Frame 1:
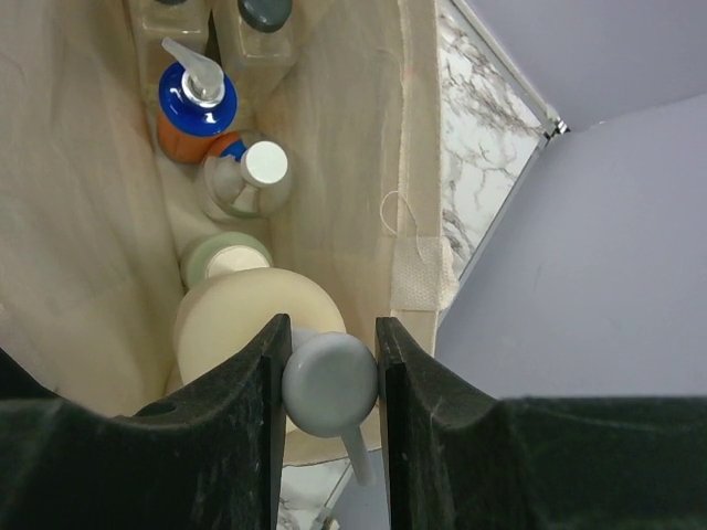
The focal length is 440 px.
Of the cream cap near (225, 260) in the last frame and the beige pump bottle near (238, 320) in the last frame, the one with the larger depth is the cream cap.
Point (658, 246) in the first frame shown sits 0.45 m from the camera.
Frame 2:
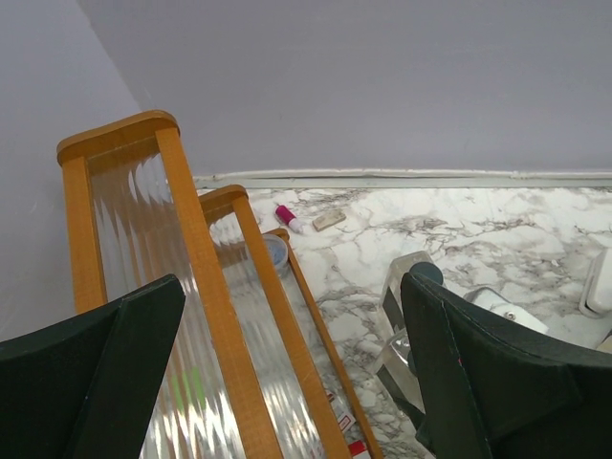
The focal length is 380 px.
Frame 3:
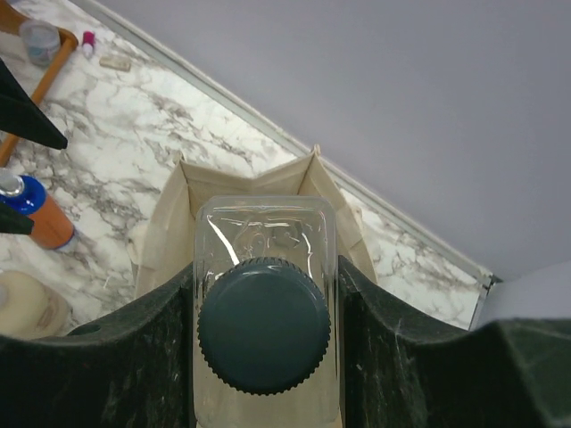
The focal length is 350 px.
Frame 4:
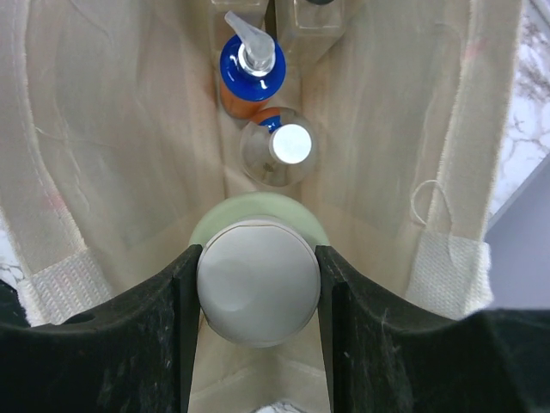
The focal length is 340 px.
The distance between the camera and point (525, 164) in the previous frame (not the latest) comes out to 0.52 m.
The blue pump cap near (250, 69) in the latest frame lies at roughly 0.25 m from the camera.
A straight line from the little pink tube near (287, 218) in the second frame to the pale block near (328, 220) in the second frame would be 0.07 m long.
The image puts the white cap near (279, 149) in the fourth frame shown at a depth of 0.26 m.
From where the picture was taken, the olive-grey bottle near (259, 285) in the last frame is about 0.12 m away.
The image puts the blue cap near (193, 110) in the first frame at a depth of 0.30 m.
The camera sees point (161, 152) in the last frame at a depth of 0.28 m.
